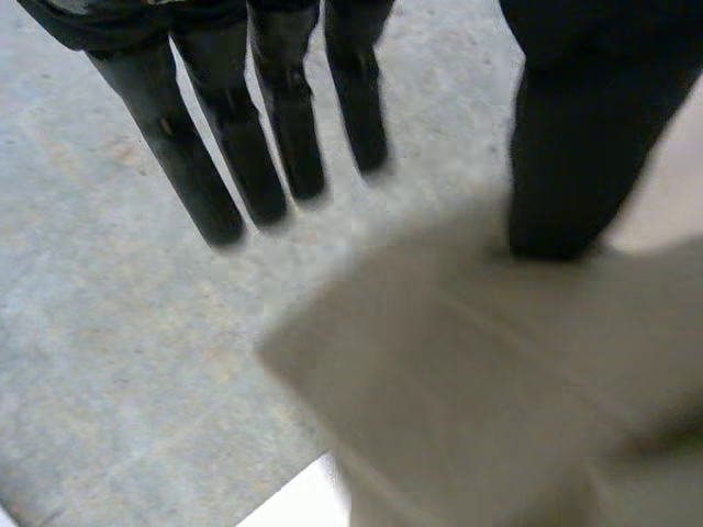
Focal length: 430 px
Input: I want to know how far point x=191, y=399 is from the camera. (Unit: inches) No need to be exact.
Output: Maybe 19 inches.
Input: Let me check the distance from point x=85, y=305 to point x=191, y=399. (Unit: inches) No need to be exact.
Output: Around 6 inches.
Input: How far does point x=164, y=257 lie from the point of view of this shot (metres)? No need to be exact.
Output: Approximately 0.48 metres.
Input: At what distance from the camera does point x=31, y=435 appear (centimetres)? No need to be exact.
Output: 46 centimetres or so.
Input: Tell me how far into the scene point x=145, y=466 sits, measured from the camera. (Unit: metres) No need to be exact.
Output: Close to 0.47 metres.
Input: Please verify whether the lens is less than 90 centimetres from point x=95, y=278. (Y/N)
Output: Y
